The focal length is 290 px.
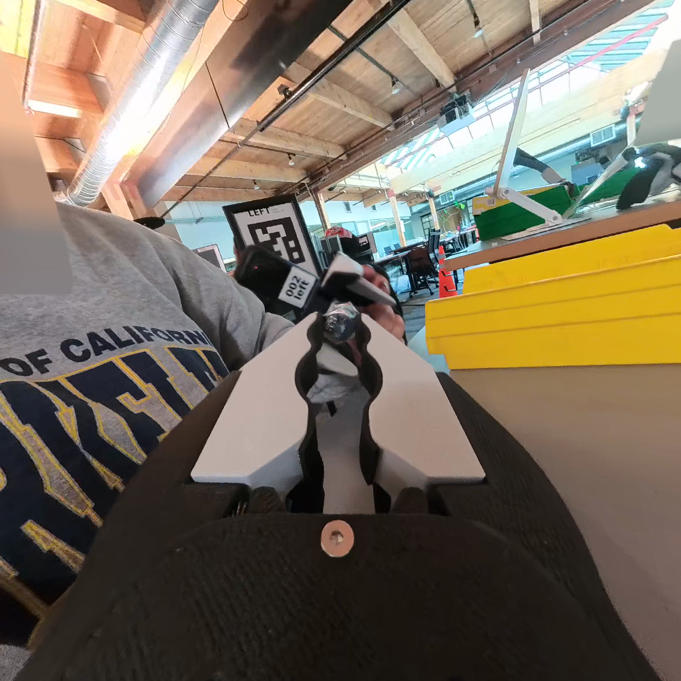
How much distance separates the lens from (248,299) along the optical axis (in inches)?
17.74

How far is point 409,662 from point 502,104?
6931mm

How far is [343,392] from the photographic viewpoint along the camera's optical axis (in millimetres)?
370

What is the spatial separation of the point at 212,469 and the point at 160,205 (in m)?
6.052

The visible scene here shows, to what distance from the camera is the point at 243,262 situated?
0.947 feet

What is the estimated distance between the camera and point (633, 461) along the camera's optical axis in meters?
0.186

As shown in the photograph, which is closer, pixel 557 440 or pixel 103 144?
pixel 557 440

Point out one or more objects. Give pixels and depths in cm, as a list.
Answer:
- bolt [337,326]: 14.1 cm

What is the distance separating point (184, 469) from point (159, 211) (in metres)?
5.944

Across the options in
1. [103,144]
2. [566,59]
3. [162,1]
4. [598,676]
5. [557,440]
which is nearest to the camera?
[598,676]

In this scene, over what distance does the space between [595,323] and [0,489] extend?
49.0 centimetres

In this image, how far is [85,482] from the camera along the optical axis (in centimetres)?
21.5

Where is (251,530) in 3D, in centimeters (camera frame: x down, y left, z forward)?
(3.4, 1.6, 5.1)

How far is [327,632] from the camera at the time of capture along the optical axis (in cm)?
4.0

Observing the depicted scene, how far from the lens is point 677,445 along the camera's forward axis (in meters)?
0.188

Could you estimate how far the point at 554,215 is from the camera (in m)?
0.690

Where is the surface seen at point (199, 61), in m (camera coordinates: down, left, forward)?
(-2.312, 1.170, 2.371)

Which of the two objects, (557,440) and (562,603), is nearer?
(562,603)
